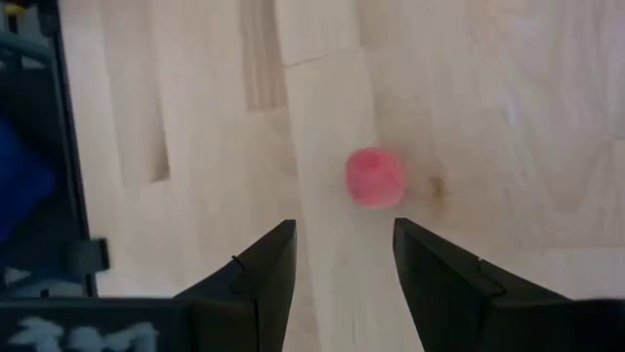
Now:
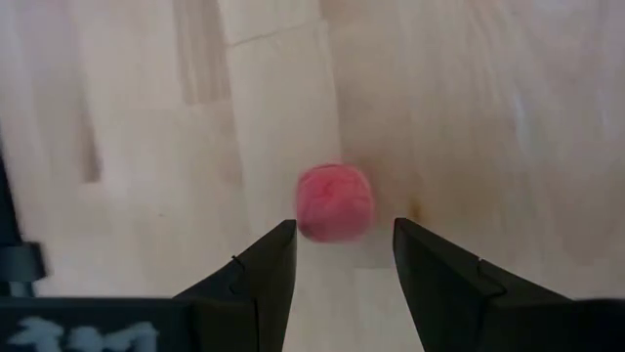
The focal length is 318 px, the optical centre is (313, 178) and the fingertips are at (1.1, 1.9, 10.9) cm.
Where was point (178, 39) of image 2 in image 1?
[244, 62]
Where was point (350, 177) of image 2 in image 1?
[385, 158]
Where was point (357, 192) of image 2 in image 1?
[391, 169]
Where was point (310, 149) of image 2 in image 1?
[352, 140]
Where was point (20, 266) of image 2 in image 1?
[86, 259]
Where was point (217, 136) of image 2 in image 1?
[274, 136]
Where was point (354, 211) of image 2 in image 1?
[389, 185]
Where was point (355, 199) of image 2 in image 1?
[390, 175]
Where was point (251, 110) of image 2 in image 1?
[304, 114]
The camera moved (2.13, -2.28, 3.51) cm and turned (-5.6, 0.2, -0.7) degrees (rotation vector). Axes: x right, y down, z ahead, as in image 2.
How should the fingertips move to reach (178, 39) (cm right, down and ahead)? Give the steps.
Match in image 1: (244, 62)
Lens distortion: small
Corrected for the turn = (244, 62) rotated by (5.6, -0.2, 0.7) degrees = (242, 24)
Parallax in x = 242 - 178 = 64 px
Pixels from centre = 242 - 313 = -71 px
Depth = (focal length × move right - pixels from centre × move ahead) / parallax = (318 × 2.13 - (-71) × 3.51) / 64 = (677.34 - (-249.21)) / 64 = 926.55 / 64 = 14.5 cm
Right of the camera ≈ -6.3 cm
Down from the camera ≈ -6.4 cm
Offset = (right, down, depth) - fingertips = (-6.3, -6.4, 14.5) - (1.1, 1.9, 10.9) = (-7.4, -8.3, 3.6) cm
If I closed now, would that point be between the fingertips? no
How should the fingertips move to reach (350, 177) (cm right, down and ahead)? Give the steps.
Match in image 1: (385, 158)
Lens distortion: small
Corrected for the turn = (385, 158) rotated by (5.6, -0.2, 0.7) degrees = (385, 127)
Parallax in y = 127 - 177 = -50 px
Pixels from centre = 127 - 178 = -51 px
Depth = (focal length × move down - pixels from centre × move ahead) / parallax = (318 × (-2.28) - (-51) × 3.51) / (-50) = (-725.04 - (-179.01)) / (-50) = -546.03 / (-50) = 10.9 cm
Right of the camera = (x - centre x) × depth / focal length = (350 - 313) × 10.9 / 318 = 1.3 cm
Down from the camera = (y - centre y) × depth / focal length = (177 - 178) × 10.9 / 318 = 0.0 cm
Offset = (right, down, depth) - fingertips = (1.3, 0.0, 10.9) - (1.1, 1.9, 10.9) = (0.2, -1.9, 0.0) cm
If I closed now, would that point be between the fingertips? maybe
